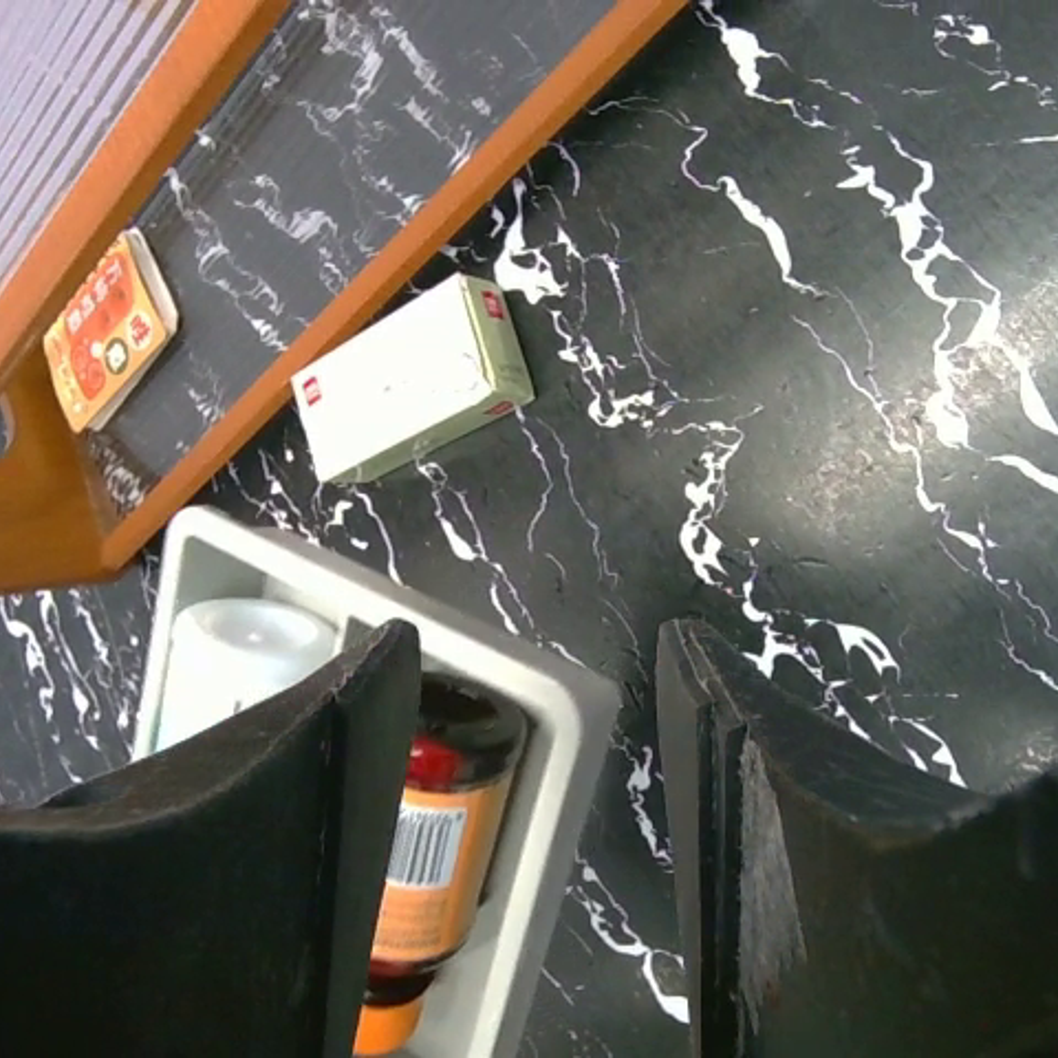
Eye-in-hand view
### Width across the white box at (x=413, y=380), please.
62 millimetres

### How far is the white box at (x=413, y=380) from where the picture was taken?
381 millimetres

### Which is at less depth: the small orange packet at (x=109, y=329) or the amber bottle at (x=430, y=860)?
the amber bottle

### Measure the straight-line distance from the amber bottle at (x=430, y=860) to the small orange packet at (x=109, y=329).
438 millimetres

